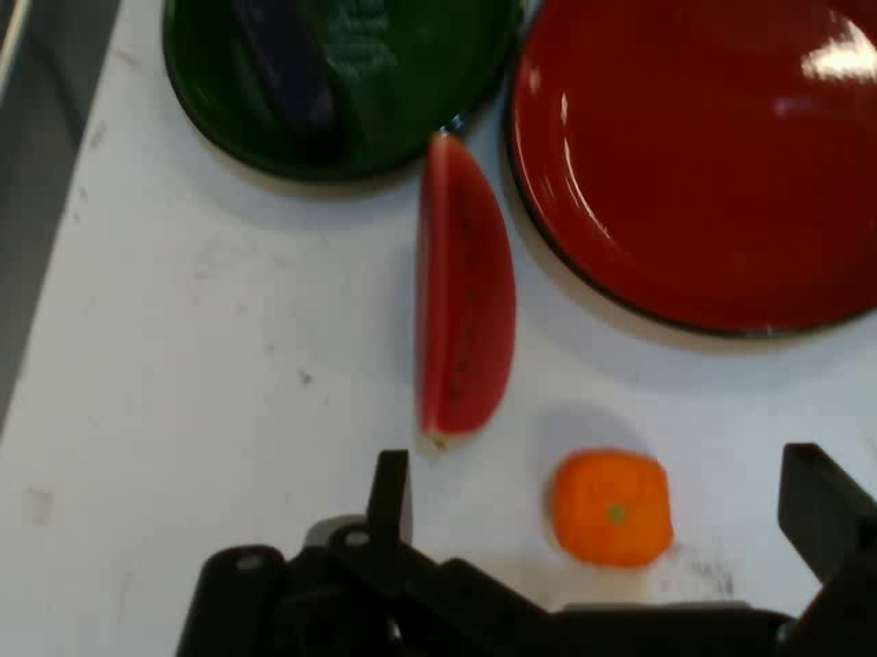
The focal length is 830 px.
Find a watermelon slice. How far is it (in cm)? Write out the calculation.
Position in the image: (463, 289)
Opposite edges: (464, 434), (468, 151)
Span in pixels = √((468 − 464)² + (434 − 151)²) = 283 px
True span ≈ 14.2 cm
Depth = focal length × true span ÷ span in pixels = 830 × 14.2 ÷ 283 = 41.6 cm
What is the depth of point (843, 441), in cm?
41.5
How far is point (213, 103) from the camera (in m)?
0.51
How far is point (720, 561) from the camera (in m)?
0.41
